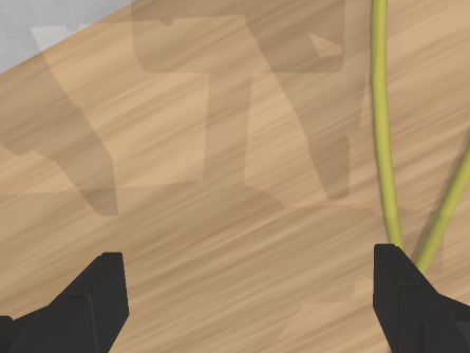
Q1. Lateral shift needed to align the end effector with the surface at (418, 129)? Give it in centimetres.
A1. 7.5 to the right

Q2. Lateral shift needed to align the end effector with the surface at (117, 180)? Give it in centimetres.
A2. 6.1 to the left

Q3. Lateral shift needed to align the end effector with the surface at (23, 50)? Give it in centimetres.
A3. 9.5 to the left

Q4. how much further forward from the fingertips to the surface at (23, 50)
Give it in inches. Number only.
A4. 1.4

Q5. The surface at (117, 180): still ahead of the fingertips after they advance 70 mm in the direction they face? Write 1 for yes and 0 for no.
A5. 0

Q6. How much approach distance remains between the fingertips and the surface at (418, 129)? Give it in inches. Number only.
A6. 1.6

